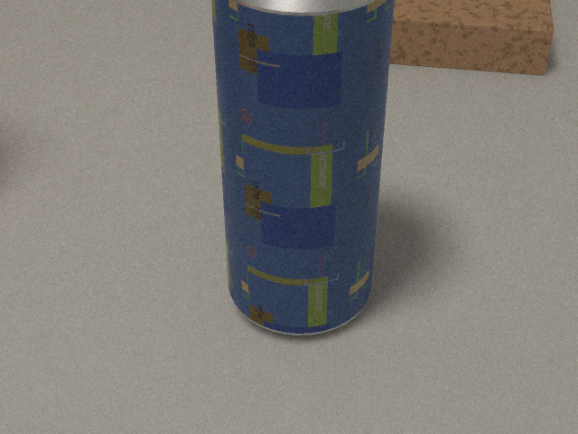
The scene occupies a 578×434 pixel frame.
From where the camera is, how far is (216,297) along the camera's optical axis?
0.350 metres

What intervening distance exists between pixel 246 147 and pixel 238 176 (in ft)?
0.045

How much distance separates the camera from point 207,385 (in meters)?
0.319

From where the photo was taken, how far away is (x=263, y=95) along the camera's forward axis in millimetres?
268

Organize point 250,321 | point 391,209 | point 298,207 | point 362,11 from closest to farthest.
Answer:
point 362,11 < point 298,207 < point 250,321 < point 391,209

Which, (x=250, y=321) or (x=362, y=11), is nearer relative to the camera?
(x=362, y=11)

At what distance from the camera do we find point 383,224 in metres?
0.381

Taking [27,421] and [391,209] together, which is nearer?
[27,421]

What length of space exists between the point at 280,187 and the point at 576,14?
0.291 m

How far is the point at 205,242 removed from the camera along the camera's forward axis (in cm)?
37.2

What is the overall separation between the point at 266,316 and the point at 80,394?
0.223 ft

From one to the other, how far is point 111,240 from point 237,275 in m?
0.071

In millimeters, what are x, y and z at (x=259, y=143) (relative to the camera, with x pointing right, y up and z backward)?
(-9, 22, -280)

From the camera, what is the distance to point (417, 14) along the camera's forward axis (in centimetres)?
45.8

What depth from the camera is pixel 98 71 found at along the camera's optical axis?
46.7 centimetres

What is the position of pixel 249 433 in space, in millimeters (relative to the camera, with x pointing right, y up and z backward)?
(-13, -70, -304)

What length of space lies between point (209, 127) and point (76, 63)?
0.291 ft

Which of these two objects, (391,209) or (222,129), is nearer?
(222,129)

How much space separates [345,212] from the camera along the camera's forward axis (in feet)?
0.978

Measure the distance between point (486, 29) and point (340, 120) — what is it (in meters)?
0.205

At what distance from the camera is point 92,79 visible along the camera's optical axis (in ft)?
1.515

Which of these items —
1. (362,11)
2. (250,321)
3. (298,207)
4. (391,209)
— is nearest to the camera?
(362,11)

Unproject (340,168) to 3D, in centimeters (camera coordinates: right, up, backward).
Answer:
(1.5, 1.5, -28.5)
